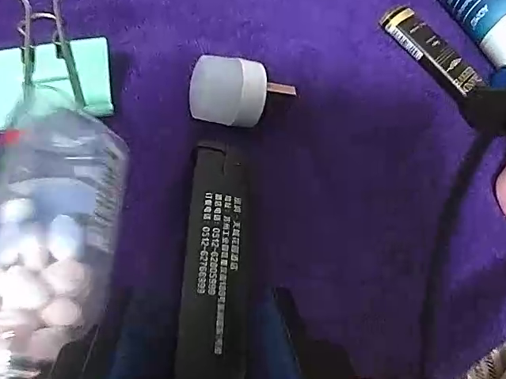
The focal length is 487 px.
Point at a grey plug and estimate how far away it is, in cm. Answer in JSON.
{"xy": [226, 101], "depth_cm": 15.5}
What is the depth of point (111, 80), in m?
0.17
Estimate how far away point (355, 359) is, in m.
0.14
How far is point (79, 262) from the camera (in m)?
0.11
